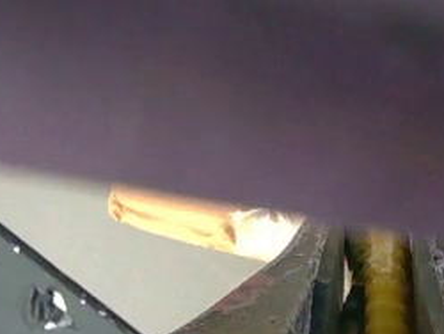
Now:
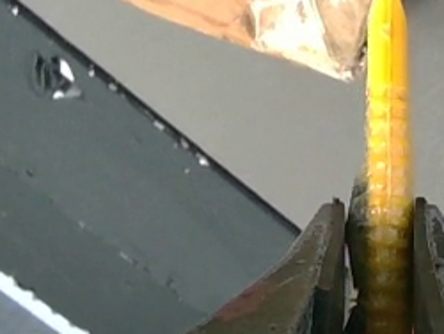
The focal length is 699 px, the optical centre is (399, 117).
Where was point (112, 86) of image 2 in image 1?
[102, 312]
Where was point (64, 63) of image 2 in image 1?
[58, 294]
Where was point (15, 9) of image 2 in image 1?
[16, 248]
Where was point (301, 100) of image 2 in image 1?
hidden
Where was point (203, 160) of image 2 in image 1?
out of view
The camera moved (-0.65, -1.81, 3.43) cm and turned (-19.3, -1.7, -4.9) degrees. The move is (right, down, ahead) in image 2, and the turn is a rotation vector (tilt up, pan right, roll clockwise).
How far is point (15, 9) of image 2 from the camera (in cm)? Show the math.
In image 1: (16, 248)
Lens distortion: too large to triangulate
Depth by eye ≈ 27.2 cm
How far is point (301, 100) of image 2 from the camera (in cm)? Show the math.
In image 1: hidden, so can't triangulate
Depth by eye ≈ 27.1 cm
